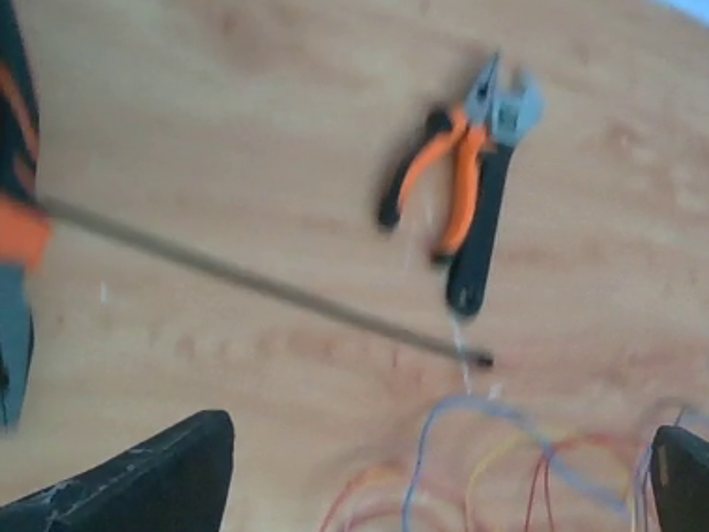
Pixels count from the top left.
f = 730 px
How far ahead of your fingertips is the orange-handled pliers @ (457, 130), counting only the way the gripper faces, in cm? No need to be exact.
Around 30 cm to go.
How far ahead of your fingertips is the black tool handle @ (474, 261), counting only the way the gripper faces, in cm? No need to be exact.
Around 24 cm to go.
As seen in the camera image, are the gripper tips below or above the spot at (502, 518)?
In the camera image, the gripper tips are above the spot at (502, 518).
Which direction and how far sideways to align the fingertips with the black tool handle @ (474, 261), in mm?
15 mm to the right, more or less.
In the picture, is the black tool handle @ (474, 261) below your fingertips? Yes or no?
No.
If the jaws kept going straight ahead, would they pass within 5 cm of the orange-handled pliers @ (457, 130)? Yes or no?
No.
